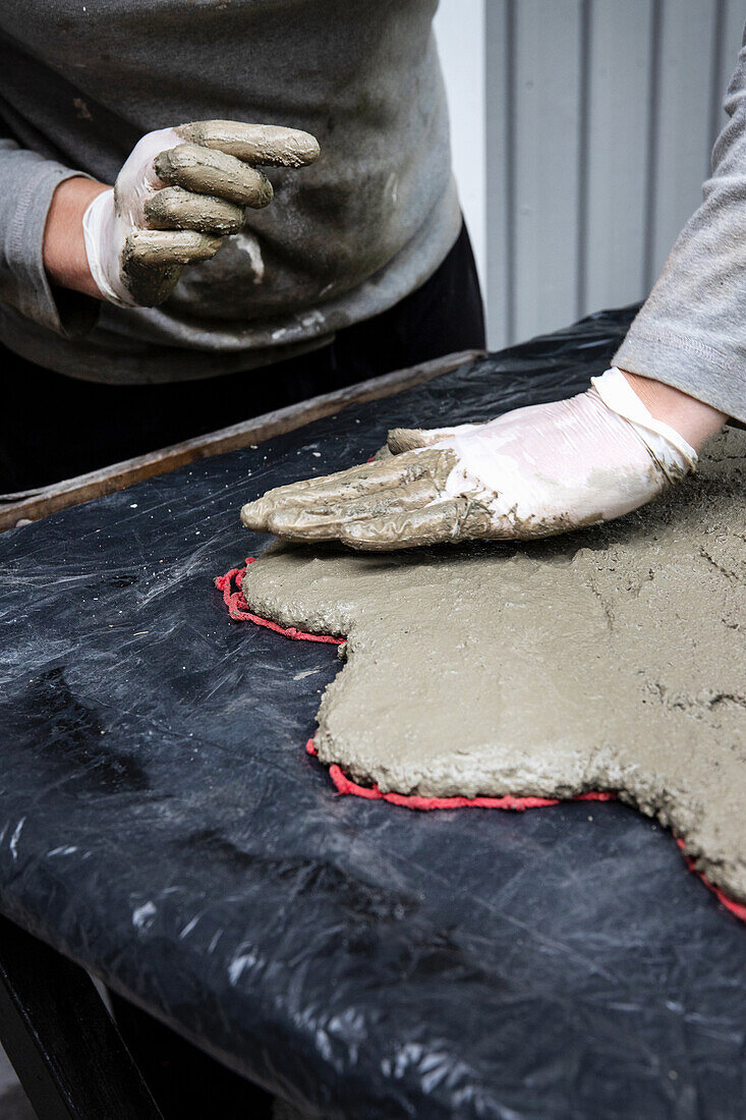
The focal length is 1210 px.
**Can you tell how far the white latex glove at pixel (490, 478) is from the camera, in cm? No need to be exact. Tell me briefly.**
The depth of the white latex glove at pixel (490, 478) is 57 centimetres.

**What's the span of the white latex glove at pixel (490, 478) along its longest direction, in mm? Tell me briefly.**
The longest measurement of the white latex glove at pixel (490, 478) is around 210 millimetres.

